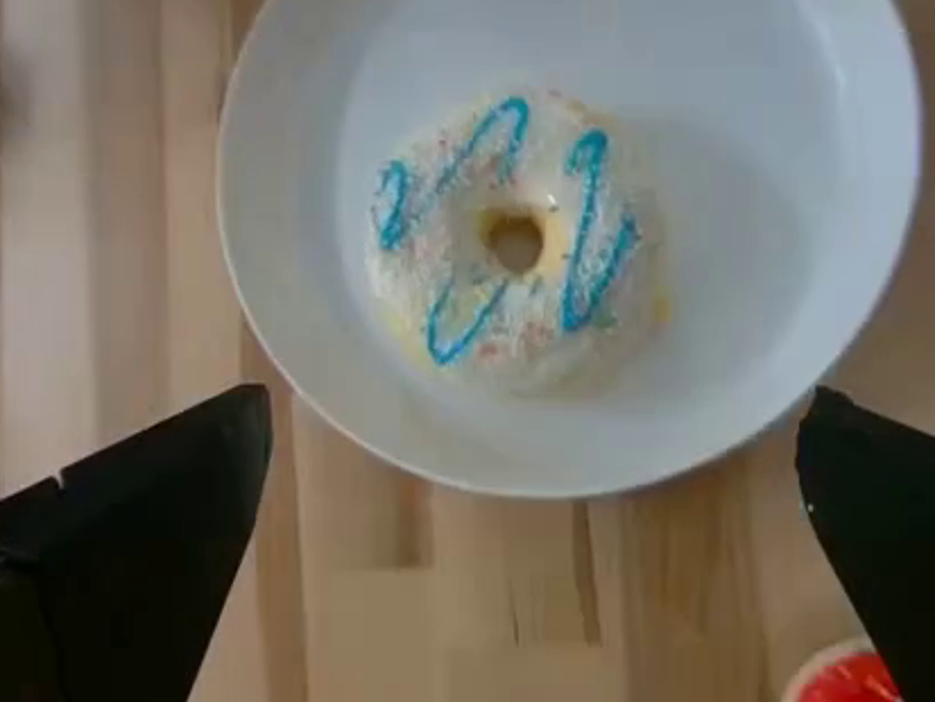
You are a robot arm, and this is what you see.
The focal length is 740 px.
How far in the gripper's pointing direction does the white plate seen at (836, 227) lie beyond the fingertips? A rough figure will do.
Answer:
About 83 millimeters
Vertically, in the tool's frame, how far is it from the tool tip's line to the white plate? A rough figure will do.
Answer:
Up 10 millimeters
is the white plate left of the jaws
True or false?
Answer:
False
